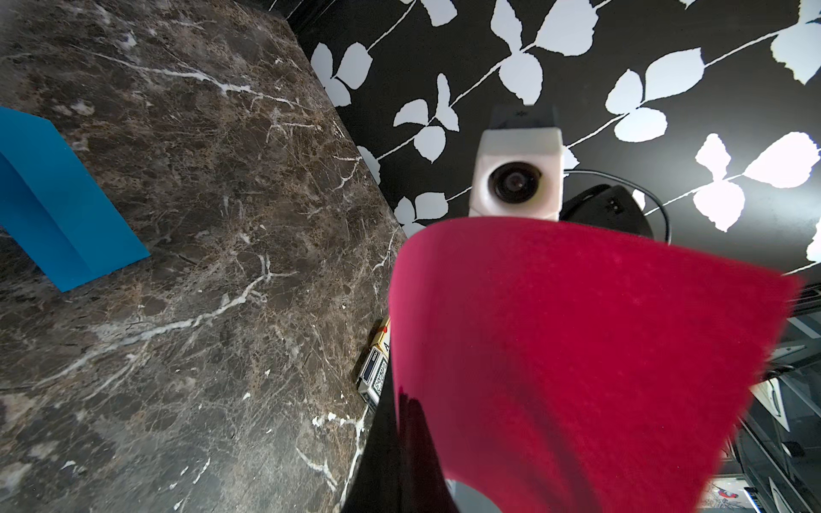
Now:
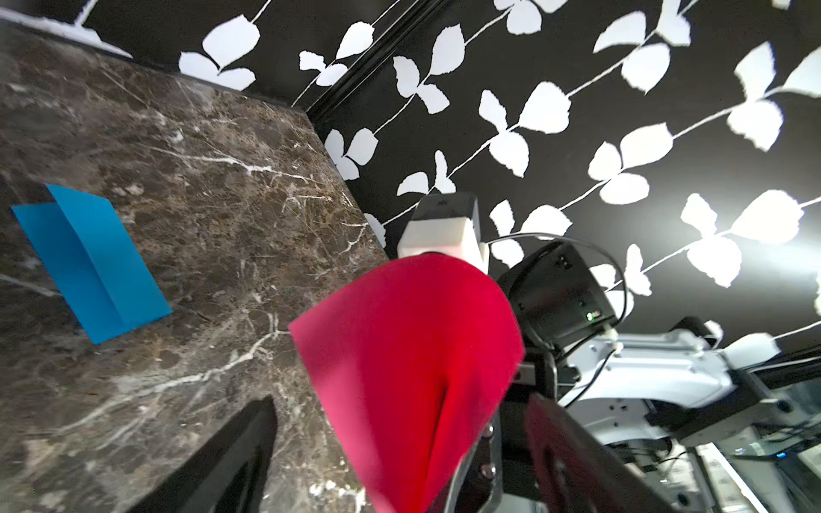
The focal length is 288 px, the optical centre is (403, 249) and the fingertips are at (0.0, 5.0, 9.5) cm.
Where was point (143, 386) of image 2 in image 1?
[127, 334]
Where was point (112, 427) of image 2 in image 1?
[98, 377]
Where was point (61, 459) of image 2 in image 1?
[45, 412]
